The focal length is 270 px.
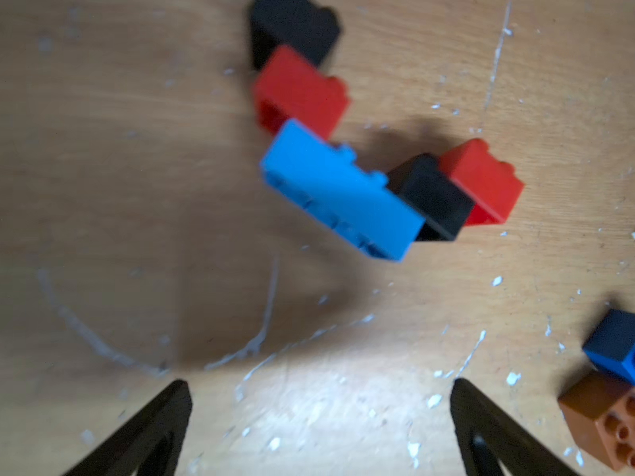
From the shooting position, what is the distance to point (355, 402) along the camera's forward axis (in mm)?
135

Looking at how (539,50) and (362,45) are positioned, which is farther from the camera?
(539,50)

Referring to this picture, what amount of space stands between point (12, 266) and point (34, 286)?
0.036ft

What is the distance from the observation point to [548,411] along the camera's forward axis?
0.518ft

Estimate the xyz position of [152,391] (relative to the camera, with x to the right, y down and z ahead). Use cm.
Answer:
(-7.3, 6.4, 11.6)

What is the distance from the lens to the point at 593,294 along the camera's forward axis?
165 millimetres

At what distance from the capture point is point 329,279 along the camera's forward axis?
0.435ft

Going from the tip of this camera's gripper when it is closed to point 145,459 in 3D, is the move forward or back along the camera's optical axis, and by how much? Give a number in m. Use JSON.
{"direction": "back", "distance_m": 0.023}

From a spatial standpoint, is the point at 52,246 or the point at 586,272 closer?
the point at 52,246

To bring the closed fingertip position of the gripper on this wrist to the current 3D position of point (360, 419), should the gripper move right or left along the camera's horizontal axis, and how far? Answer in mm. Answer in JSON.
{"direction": "right", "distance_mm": 23}

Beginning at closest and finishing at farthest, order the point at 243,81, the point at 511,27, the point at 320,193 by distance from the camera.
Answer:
1. the point at 320,193
2. the point at 243,81
3. the point at 511,27

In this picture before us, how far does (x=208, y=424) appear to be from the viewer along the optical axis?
4.76 inches

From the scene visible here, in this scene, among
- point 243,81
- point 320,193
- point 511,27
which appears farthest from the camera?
point 511,27

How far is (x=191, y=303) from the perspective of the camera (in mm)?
120

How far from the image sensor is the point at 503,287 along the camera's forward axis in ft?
0.500

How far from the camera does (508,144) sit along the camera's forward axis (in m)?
0.153

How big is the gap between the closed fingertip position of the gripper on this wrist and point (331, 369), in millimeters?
40

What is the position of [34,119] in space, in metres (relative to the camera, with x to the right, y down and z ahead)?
(-0.116, -0.046, 0.108)

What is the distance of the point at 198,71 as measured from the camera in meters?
0.121

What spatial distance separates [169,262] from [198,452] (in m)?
0.082

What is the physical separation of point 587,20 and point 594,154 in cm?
7.6

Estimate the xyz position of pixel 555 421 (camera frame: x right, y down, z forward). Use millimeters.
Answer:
(141, 102, 159)

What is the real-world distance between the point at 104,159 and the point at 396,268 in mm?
143

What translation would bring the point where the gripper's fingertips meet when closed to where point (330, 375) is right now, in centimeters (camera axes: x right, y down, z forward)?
(0.8, 1.3, 3.8)

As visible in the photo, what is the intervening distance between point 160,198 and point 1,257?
64 mm

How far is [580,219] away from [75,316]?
10.58 inches

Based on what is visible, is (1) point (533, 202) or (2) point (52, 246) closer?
(2) point (52, 246)
